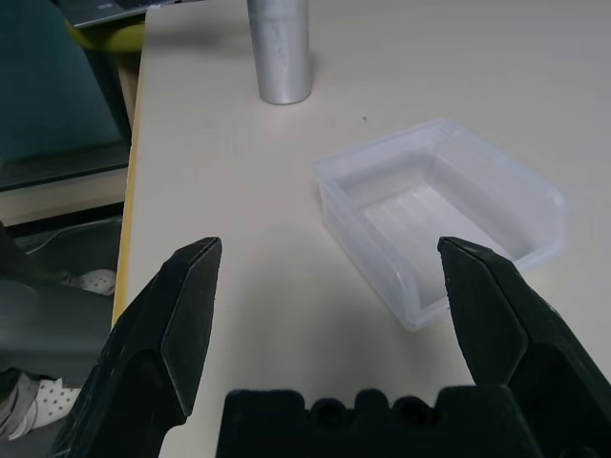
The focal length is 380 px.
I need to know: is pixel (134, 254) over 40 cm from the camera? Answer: No
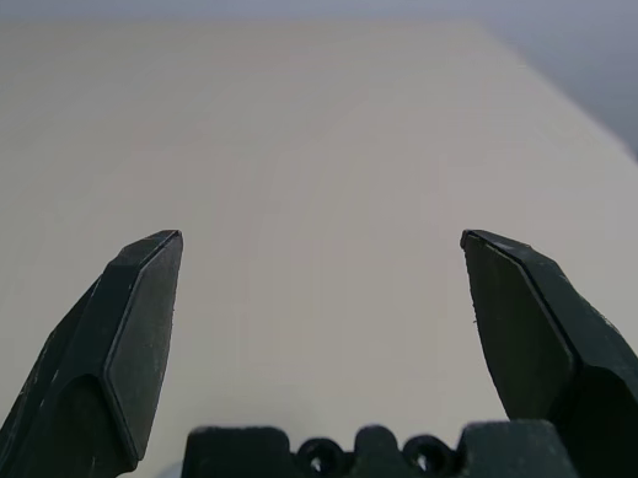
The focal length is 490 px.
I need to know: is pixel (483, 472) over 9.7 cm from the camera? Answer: No
